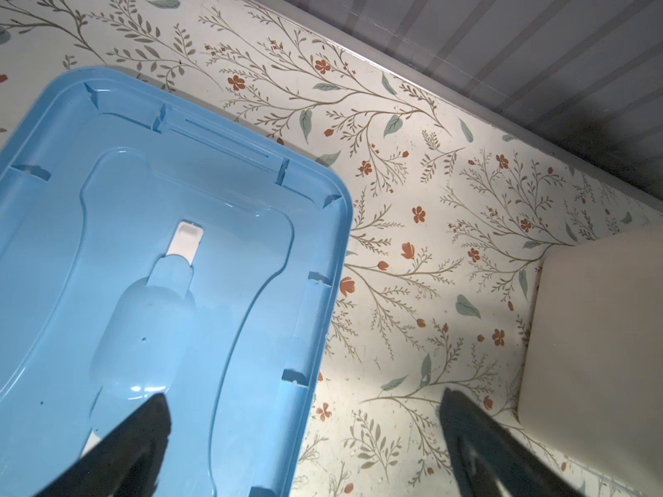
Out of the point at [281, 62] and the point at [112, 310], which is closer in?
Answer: point at [112, 310]
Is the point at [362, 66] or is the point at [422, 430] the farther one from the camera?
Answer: point at [362, 66]
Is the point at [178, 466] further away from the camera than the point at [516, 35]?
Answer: no
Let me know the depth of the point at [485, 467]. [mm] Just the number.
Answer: 78
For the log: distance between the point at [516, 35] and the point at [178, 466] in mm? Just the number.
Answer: 476
